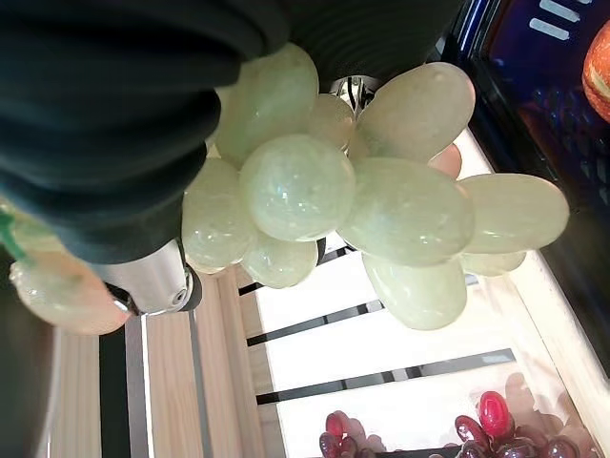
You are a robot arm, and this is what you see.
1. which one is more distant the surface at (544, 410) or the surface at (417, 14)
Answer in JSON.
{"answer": "surface at (544, 410)"}
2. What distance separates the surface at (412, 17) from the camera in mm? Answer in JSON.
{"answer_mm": 67}
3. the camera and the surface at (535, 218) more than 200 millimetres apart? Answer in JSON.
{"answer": false}
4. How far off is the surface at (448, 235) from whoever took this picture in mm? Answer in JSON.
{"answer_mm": 78}
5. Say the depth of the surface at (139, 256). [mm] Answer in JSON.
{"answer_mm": 73}
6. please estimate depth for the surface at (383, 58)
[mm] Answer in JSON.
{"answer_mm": 78}
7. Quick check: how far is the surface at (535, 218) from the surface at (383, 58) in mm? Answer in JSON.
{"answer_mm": 64}
